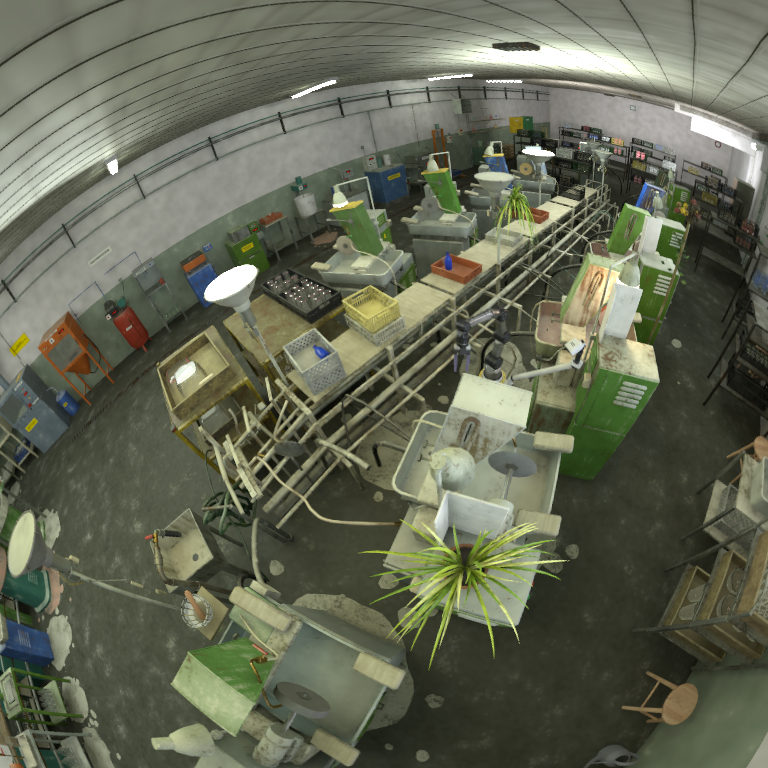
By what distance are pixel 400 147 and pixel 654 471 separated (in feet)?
28.447

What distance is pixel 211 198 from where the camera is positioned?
4876 millimetres

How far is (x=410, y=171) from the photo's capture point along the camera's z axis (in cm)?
763.4

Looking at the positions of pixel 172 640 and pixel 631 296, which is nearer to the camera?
pixel 631 296

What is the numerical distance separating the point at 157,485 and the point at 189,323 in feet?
10.898

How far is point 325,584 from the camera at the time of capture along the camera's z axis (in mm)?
2152

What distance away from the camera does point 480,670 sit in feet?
5.056

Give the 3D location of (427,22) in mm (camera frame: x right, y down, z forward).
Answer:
(299, -2487, 1251)

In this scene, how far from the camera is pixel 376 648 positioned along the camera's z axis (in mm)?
1376

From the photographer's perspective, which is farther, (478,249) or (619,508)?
(478,249)

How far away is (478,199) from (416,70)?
310.3cm

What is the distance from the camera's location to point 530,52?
217.0 centimetres

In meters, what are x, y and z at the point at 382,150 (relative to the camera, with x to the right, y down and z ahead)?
(-0.037, -5.792, 6.734)

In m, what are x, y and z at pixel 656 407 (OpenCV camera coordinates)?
(2.748, 0.237, 2.512)

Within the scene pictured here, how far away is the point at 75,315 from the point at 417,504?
6.318m

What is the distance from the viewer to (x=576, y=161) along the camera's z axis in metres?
5.195

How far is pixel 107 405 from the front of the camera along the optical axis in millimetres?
4203

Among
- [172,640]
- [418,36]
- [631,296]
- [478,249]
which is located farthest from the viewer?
[478,249]

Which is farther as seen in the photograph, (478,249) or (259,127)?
(259,127)

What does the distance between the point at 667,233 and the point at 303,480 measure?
15.834 ft

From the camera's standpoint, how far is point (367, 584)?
2.113 meters

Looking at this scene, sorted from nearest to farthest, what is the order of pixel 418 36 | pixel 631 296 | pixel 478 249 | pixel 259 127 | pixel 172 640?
pixel 631 296 → pixel 418 36 → pixel 172 640 → pixel 478 249 → pixel 259 127

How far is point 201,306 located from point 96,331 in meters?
2.214
